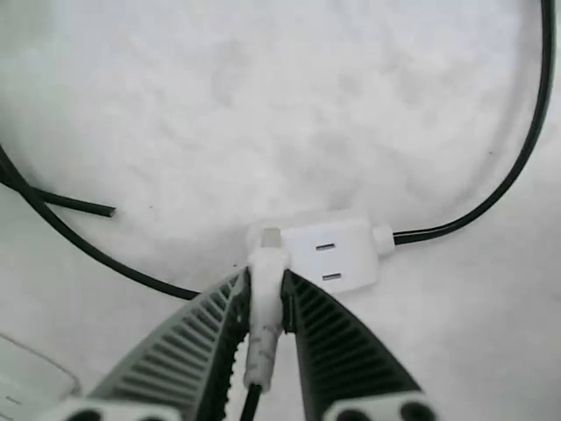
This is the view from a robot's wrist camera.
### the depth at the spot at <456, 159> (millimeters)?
137

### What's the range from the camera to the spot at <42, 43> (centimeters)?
12.3

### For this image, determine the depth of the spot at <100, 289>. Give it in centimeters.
16.1

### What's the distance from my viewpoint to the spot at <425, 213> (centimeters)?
14.5

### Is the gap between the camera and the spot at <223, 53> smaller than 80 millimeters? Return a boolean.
False

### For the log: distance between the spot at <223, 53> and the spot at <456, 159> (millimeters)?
85

